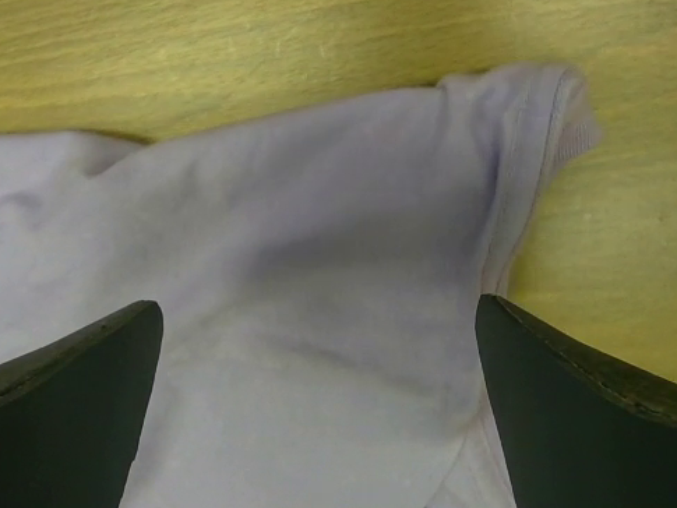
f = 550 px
Work out how far the surface at (x=210, y=348) is from the camera's viewpoint. I need it in millimetres. A rough figure will do. Digits only. -> 214
Measure the straight-line distance from the surface at (x=411, y=242) to the surface at (x=344, y=264). I need it in millimetres. A rough figure will do. Digits only. -> 25
Estimate the distance from the camera to the surface at (x=411, y=242). I need it in millimetres. A rough figure will do. Digits only. -> 185
